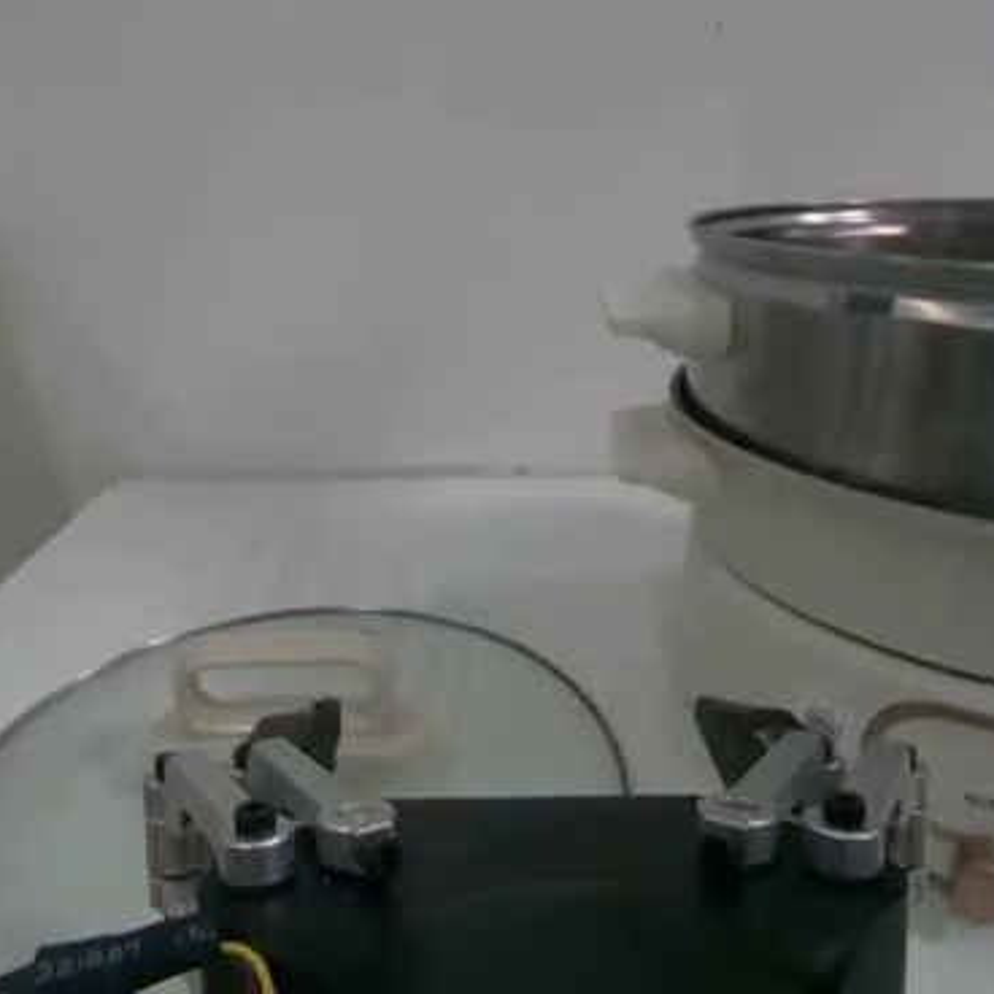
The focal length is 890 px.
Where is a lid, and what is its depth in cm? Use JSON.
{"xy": [471, 719], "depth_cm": 42.0}
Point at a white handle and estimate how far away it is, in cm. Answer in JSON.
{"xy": [663, 309], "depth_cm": 33.9}
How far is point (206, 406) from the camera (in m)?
0.71
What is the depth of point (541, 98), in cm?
61.7
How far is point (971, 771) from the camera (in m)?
0.29
